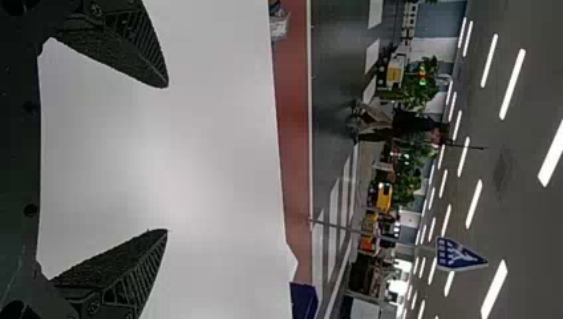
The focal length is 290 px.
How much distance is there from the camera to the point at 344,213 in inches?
250.03

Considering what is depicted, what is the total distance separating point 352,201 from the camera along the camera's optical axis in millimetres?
6971

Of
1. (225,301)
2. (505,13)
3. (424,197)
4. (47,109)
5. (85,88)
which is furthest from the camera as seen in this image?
(424,197)

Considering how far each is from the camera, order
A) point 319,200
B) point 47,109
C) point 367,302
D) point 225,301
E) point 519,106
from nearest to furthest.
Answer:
point 47,109
point 225,301
point 319,200
point 519,106
point 367,302

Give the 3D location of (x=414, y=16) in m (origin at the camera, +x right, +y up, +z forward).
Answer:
(5.120, 5.445, 10.956)

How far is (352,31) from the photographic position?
4637 mm

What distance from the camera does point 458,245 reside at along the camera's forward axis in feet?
10.578

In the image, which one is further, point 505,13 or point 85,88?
point 505,13

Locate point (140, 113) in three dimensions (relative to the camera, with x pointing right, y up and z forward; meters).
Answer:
(-0.135, 0.043, 0.274)

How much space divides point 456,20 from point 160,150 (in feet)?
43.131

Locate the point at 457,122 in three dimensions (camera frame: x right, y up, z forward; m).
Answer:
(5.924, 1.191, 9.625)

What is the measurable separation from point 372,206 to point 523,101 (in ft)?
16.860

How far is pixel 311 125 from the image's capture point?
3458 mm

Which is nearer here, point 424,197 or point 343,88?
point 343,88

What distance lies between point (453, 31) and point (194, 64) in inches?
507.36

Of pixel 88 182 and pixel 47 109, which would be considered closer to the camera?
pixel 47 109

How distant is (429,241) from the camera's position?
10.664 metres

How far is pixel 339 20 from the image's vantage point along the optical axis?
12.746 feet

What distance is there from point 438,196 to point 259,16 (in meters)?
11.788

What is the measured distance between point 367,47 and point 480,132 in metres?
3.631

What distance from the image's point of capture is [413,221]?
1138.9 cm

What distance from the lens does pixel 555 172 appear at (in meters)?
3.363

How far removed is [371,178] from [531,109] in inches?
214.80
